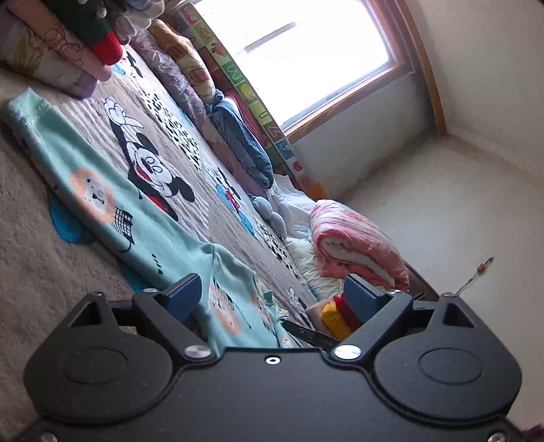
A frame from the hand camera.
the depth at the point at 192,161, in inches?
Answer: 24.8 in
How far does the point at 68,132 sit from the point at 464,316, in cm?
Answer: 30.5 cm
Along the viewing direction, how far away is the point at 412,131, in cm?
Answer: 211.0 cm
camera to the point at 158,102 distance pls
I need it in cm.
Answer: 69.6 cm
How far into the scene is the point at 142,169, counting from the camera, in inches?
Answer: 12.5 in
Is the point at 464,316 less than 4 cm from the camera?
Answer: No
